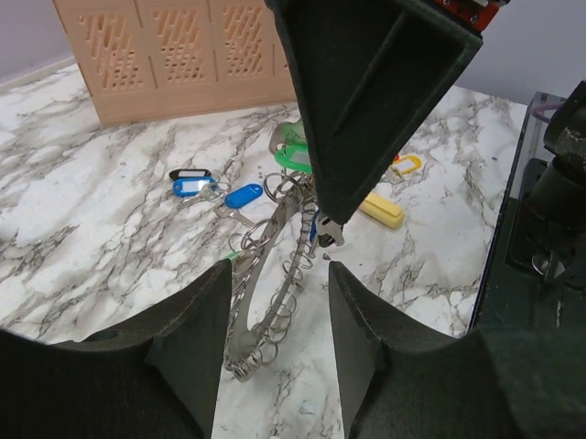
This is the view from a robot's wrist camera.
### Give me the range from the camera to the spot at pixel (236, 388). Measure in centimeters.
26.6 cm.

### I want to know how far the spot at pixel (15, 90) is from the camera. Measure in centimeters.
54.6 cm.

### How far back from the lens is the spot at pixel (232, 27) (centimeters)?
44.7 cm.

### Check the photo: how much farther is the spot at pixel (495, 212) than the spot at pixel (182, 308) (centimeters)?
31.2 cm.

### the camera and the spot at pixel (200, 39) less than 100 cm apart?
Yes.

### Length of the straight line joining the spot at pixel (495, 212) and the spot at pixel (200, 76) (centimeters)?
40.8 cm.

### How far would I have to move to get from the spot at pixel (182, 308) to the spot at pixel (15, 90) in a straight line (centimeters)?
64.6 cm.

### At what distance from the camera does the spot at pixel (200, 76) appear (centimeters)?
48.1 cm.

